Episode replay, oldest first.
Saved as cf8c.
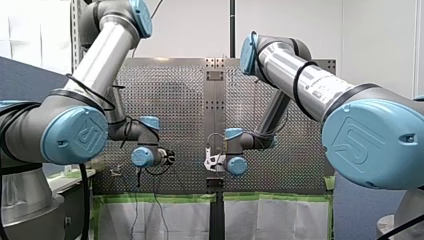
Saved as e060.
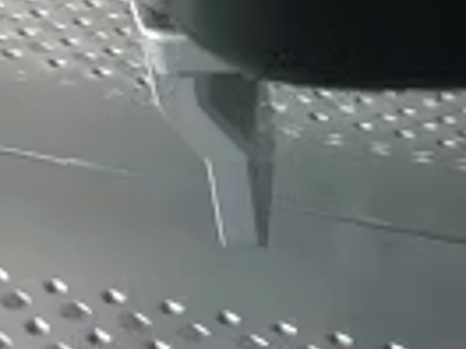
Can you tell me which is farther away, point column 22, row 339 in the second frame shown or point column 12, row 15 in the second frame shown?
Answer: point column 12, row 15 in the second frame shown
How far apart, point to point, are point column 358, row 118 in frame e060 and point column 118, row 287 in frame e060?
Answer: approximately 16.0 cm
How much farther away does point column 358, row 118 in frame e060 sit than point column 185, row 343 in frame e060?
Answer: approximately 12.7 cm
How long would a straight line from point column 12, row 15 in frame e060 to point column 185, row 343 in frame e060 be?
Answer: approximately 22.4 cm
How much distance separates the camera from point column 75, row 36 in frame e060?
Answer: approximately 51.8 cm
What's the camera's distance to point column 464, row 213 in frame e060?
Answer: approximately 44.5 cm
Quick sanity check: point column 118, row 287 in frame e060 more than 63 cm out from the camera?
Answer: no
